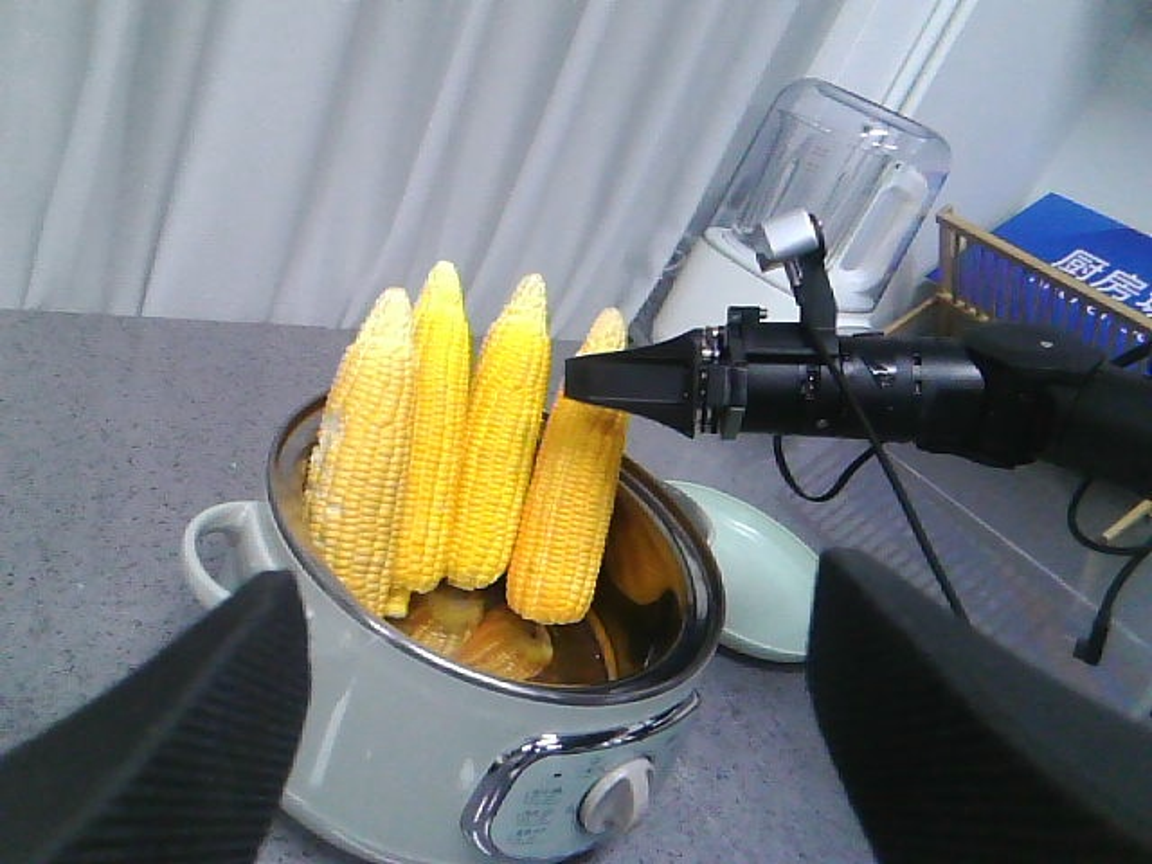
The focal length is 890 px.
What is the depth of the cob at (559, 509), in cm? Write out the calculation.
Real span ≈ 4.9 cm
Endpoints: (525, 501), (609, 522)
Apparent span = √((609 - 525)² + (522 - 501)²) = 87 px
Depth = focal length × real span / apparent span = 890 × 4.9 / 87 = 50.1 cm
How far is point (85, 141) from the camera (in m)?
0.617
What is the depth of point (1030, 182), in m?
1.478
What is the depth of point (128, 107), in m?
0.628
